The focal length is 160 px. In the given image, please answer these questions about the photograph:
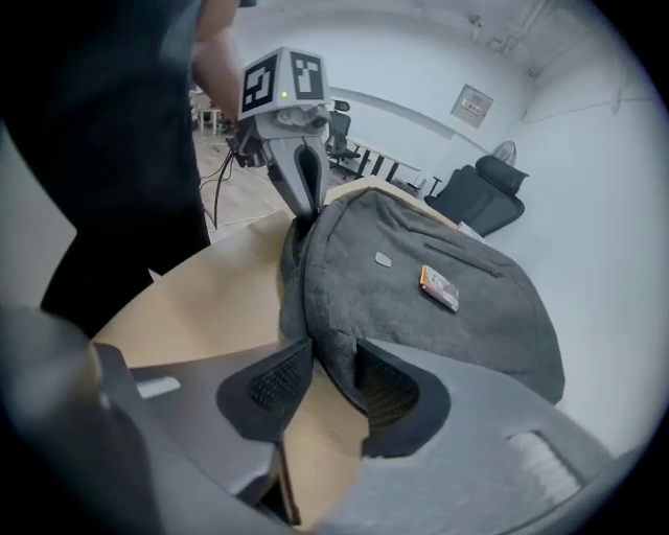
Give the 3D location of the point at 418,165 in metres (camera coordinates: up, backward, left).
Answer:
(1.485, -2.077, -1.314)

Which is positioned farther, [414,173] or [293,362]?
[414,173]

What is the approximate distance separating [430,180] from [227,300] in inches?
112.05

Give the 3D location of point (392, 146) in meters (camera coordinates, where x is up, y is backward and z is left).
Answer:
(1.821, -2.120, -0.927)

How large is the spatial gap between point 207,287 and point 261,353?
0.12 m

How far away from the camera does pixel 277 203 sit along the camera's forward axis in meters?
1.55

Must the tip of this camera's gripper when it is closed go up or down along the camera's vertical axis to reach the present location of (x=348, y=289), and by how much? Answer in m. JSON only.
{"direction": "up", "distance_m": 0.025}

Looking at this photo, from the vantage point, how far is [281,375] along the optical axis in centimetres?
6.7

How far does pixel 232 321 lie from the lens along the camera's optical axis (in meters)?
0.13

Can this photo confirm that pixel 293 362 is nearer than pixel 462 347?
Yes

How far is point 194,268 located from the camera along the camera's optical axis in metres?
0.15

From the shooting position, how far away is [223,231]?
3.744ft

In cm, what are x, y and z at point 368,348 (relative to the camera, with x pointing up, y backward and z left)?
(-5.1, -8.3, -2.0)

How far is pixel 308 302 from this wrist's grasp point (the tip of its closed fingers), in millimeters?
27

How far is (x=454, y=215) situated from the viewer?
798mm

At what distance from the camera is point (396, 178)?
2355mm

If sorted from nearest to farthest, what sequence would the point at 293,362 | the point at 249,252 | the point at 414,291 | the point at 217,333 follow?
the point at 293,362 < the point at 217,333 < the point at 414,291 < the point at 249,252

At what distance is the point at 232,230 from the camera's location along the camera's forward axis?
117.6 centimetres

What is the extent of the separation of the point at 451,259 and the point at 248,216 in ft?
5.01

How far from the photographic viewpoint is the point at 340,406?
0.11 metres

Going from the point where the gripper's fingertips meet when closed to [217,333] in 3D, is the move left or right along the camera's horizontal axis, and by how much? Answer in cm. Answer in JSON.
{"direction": "left", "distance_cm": 10.0}

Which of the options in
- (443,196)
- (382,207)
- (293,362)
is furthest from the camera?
(443,196)

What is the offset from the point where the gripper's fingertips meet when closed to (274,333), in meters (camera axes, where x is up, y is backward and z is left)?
(-0.016, -0.029, 0.050)

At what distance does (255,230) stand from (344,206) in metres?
0.13
